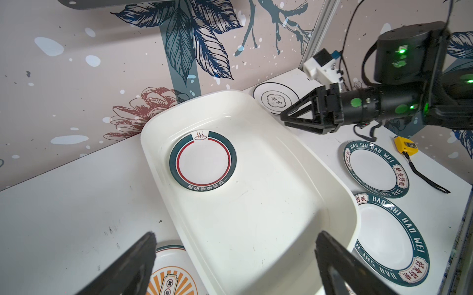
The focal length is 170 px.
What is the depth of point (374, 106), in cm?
26.9
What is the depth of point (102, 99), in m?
0.40
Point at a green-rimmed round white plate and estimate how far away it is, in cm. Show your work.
Location: (202, 158)
Endpoints: (179, 184), (225, 137)
Span in pixels = √((225 - 179)² + (184 - 137)²) = 66 px
Physical span ≈ 17.8 cm
Depth = focal length × physical span / span in pixels = 170 × 17.8 / 66 = 45.8 cm
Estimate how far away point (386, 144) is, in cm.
57.1
